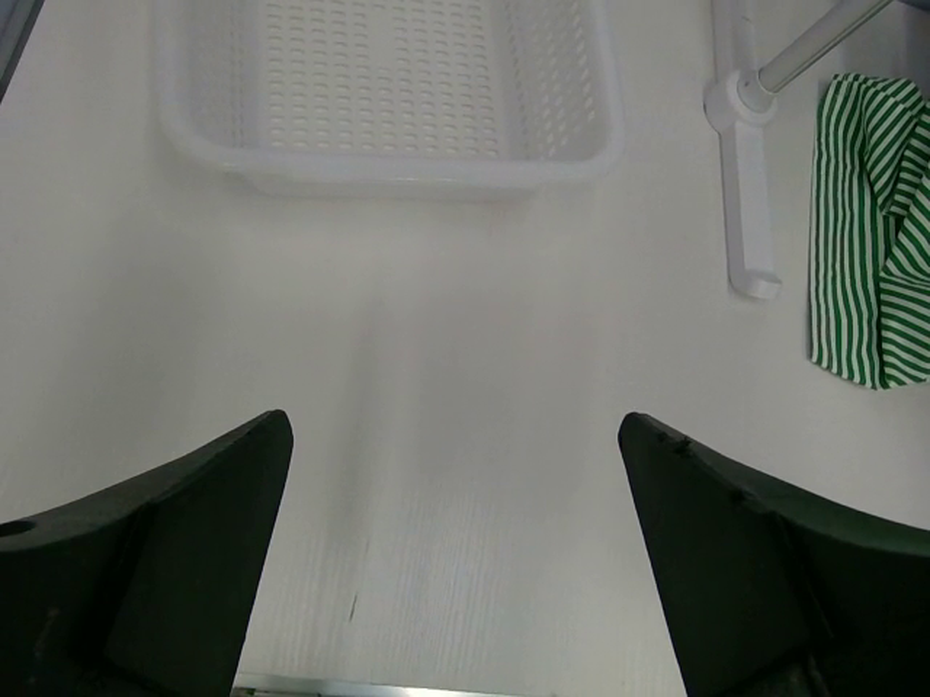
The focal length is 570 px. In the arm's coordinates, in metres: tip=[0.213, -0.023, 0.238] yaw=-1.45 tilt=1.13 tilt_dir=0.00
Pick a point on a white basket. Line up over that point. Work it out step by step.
White basket: at (343, 98)
Going straight down, the gripper lands at: (378, 468)
Error right in the image ~ -0.038 m
Error up in the image ~ 0.266 m
Image right, in the arm's axes = (cos(yaw), sin(yaw)) = (cos(-1.45), sin(-1.45)) = (0.121, -0.993)
Image up, in the arm's axes = (-sin(yaw), cos(yaw)) = (0.993, 0.121)
Move = error right * image right + error up * image up = -0.038 * (0.121, -0.993) + 0.266 * (0.993, 0.121) = (0.260, 0.070) m
Target = tip + move = (0.213, -0.023) + (0.260, 0.070) = (0.473, 0.047) m
Distance to move = sqrt(0.260**2 + 0.070**2) = 0.269 m
Lined up before moving (within 0.02 m)? 0.269 >= 0.02, so no
